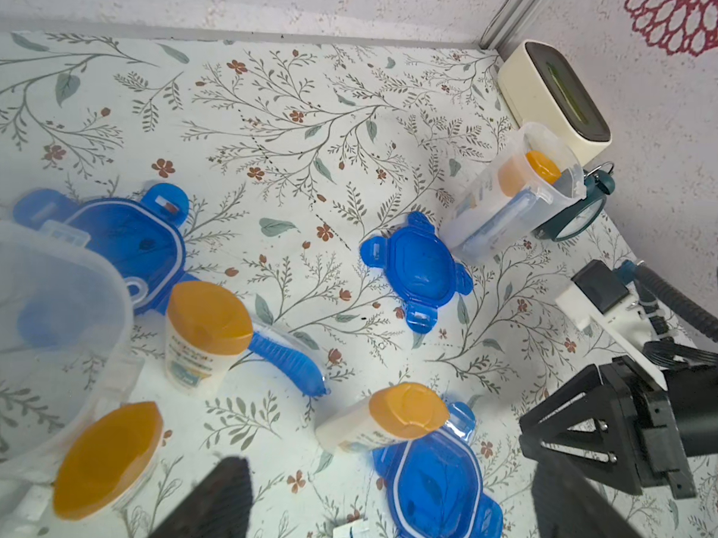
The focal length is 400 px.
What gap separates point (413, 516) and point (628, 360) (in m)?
0.195

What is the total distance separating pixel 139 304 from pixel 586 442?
0.335 metres

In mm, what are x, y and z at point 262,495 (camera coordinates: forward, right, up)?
(275, -60, -137)

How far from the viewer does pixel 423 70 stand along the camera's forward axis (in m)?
0.542

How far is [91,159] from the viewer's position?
1.060 ft

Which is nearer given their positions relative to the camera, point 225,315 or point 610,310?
point 225,315

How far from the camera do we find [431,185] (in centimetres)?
45.8

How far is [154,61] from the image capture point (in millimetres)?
379

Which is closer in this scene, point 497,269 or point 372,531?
point 372,531

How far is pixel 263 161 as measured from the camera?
38.0 centimetres

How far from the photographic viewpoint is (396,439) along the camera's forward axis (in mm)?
225

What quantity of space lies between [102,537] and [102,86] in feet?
1.010

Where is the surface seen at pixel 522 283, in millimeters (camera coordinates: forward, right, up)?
(452, 193, -15)

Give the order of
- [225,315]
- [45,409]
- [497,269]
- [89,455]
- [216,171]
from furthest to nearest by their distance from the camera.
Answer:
[497,269] > [216,171] > [45,409] > [225,315] > [89,455]

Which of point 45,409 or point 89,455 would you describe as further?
point 45,409

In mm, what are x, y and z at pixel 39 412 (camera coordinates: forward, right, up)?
(253, -179, -76)

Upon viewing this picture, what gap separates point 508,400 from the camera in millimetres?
378

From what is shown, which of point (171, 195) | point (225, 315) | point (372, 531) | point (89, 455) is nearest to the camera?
point (89, 455)

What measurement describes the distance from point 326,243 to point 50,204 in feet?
0.640

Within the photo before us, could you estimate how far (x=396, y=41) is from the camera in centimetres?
57.3

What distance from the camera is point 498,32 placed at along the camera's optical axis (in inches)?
27.15

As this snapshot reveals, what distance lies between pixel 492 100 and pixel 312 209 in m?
0.377

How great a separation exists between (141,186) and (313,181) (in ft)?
0.458
